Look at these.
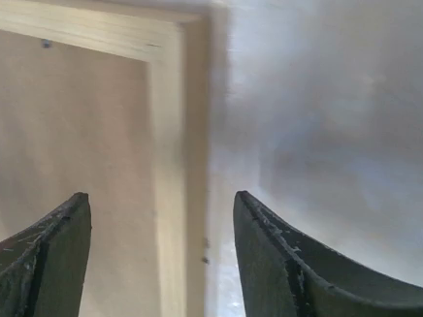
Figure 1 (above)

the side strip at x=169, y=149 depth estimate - 173 millimeters
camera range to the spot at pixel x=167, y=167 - 177 millimeters
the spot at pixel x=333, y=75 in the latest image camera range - 126 millimeters
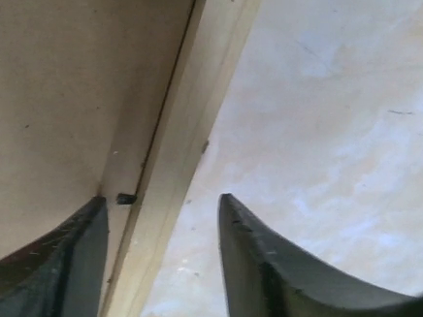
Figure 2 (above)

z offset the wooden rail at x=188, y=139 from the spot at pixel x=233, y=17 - 26 millimeters
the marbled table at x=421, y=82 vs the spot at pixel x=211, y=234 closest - the marbled table at x=421, y=82
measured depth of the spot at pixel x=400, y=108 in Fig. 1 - 119 millimeters
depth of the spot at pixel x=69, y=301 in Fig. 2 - 89 millimeters
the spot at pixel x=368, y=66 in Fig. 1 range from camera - 120 millimeters
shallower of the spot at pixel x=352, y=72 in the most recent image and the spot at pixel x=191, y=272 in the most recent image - the spot at pixel x=352, y=72 in the most recent image
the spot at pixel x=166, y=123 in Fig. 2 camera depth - 136 millimeters
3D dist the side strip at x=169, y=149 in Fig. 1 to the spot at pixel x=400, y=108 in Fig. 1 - 88 millimeters
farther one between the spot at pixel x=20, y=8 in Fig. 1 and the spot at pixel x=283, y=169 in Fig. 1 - the spot at pixel x=20, y=8 in Fig. 1
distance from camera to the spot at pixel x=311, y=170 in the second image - 183 millimeters
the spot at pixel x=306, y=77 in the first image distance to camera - 131 millimeters
